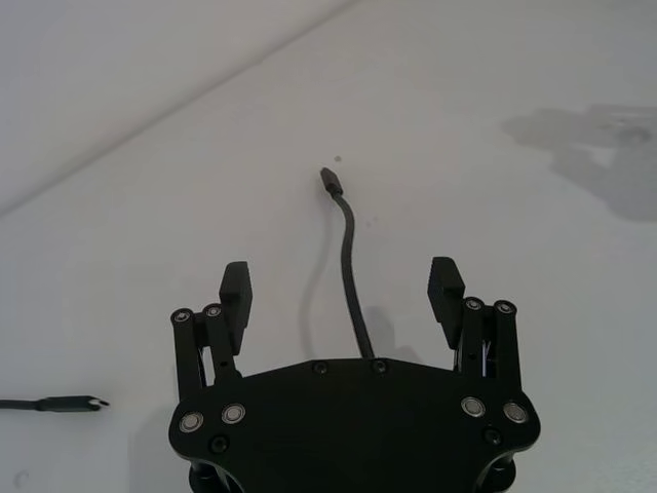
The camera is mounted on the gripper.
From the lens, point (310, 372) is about 0.110 m away.
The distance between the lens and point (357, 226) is 0.254 m.
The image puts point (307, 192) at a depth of 0.281 m.
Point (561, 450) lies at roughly 0.165 m from the camera.
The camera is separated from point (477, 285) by 0.214 m.
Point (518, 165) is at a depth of 0.253 m.
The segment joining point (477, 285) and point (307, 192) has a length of 0.129 m.
